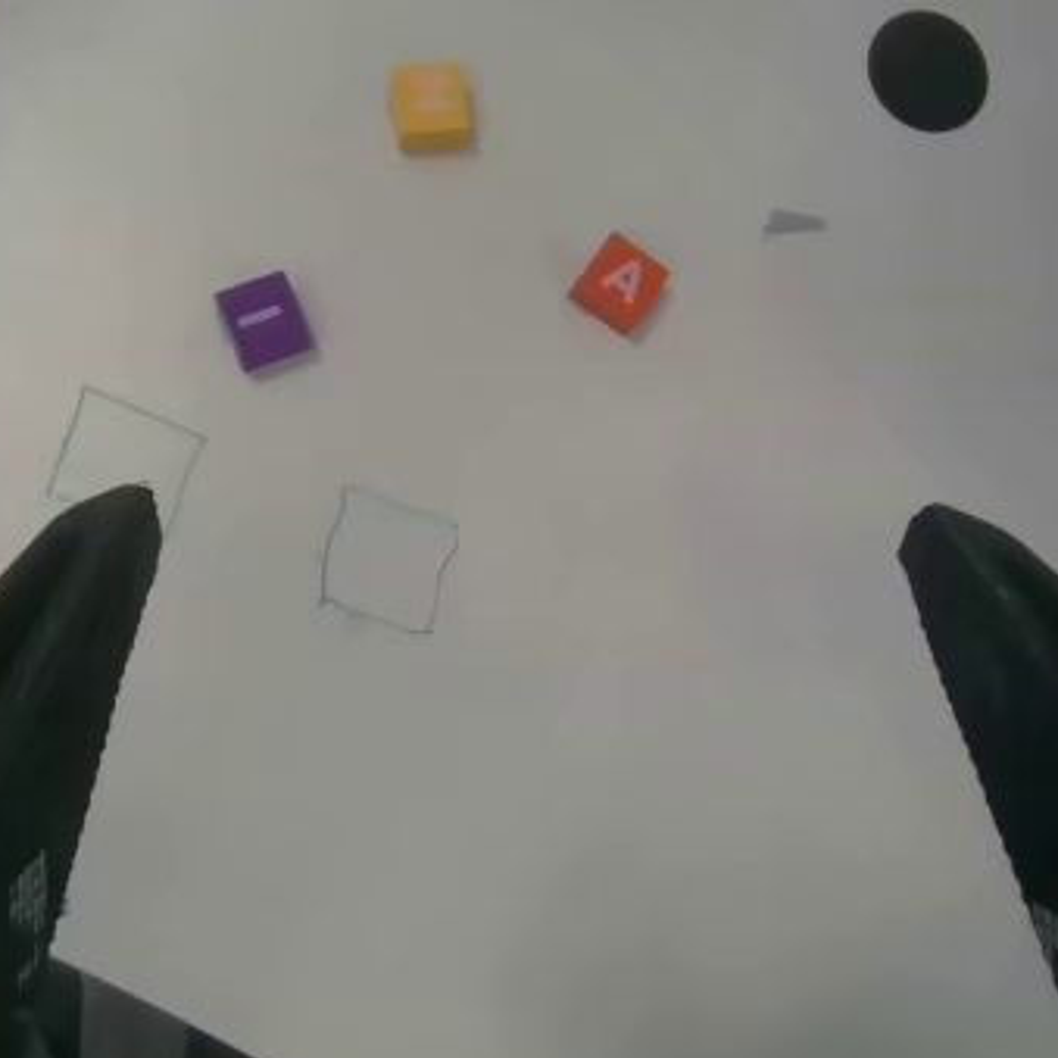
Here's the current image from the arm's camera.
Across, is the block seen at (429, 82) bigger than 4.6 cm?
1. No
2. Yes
1. No
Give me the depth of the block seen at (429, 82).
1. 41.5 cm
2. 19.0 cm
1. 41.5 cm
